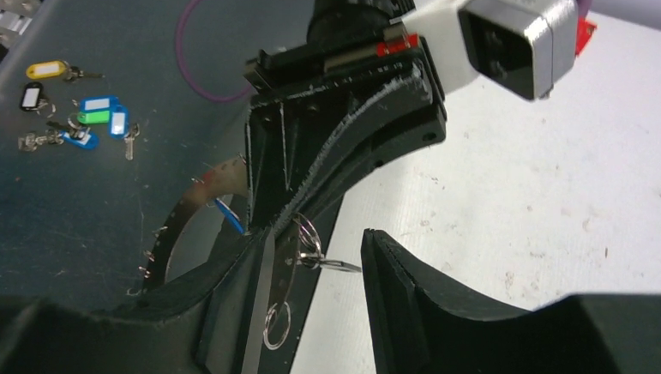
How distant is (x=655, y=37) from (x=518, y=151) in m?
0.33

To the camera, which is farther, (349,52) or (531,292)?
(531,292)

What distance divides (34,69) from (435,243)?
23.06 inches

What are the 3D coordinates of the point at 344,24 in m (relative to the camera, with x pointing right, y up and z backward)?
(0.007, 0.089, -0.205)

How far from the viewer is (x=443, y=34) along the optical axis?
0.18m

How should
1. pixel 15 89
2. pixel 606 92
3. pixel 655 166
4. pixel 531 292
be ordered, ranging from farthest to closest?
pixel 606 92 → pixel 655 166 → pixel 15 89 → pixel 531 292

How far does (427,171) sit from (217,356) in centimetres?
45.6

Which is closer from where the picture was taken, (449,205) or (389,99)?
(389,99)

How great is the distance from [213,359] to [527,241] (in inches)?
19.43

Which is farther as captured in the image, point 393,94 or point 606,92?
point 606,92

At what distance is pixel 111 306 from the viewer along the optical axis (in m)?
0.42

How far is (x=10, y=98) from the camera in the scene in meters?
0.49

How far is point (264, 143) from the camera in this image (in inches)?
8.21

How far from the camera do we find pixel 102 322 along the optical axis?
40 millimetres

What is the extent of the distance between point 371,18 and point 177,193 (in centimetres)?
35.1

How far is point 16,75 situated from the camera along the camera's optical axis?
50.0cm

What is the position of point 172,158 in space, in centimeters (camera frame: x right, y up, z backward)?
(-20.4, 3.7, -47.7)

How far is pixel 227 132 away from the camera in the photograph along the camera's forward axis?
493mm

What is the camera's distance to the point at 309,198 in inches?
7.55

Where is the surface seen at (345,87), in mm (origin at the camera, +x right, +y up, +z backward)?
(8, 49, -185)

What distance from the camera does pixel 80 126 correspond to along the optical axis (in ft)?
1.57

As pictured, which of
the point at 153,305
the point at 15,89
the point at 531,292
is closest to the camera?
the point at 153,305

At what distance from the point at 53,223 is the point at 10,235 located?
4.9cm
